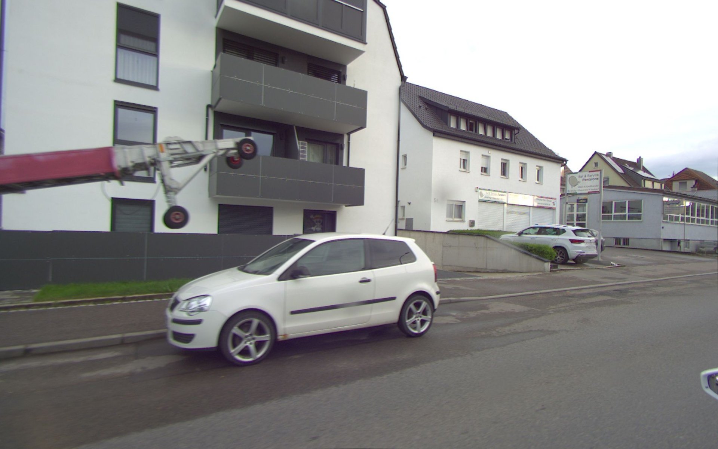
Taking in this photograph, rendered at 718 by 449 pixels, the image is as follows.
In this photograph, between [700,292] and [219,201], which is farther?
[219,201]

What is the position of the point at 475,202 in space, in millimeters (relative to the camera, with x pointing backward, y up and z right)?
(-25748, 1628, 7942)

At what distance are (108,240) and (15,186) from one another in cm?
450

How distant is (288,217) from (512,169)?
20277 mm

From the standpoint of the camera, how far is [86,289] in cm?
709

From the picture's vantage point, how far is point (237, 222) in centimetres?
1295

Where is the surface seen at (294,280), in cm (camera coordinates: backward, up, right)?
(-453, -63, -83)

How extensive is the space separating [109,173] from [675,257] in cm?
2553

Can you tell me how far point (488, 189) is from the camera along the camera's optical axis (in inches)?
1041

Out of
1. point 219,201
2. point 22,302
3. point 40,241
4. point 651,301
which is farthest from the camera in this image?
point 219,201

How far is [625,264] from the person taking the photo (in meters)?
15.7

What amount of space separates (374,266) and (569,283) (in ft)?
26.4

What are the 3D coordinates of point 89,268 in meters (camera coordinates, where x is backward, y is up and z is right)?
(-7.75, -0.83, -5.73)

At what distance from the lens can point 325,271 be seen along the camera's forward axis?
4.76 m

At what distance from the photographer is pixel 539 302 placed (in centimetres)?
791

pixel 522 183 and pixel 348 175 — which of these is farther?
pixel 522 183

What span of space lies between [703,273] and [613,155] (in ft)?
162

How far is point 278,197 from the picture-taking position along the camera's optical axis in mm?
12090

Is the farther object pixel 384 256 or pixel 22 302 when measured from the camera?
pixel 22 302

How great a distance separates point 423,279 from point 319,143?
34.4 feet

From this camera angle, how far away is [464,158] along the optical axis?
83.3 ft

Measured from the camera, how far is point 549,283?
10.6m

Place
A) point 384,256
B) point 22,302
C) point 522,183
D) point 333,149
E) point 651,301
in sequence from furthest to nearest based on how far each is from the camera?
point 522,183, point 333,149, point 651,301, point 22,302, point 384,256
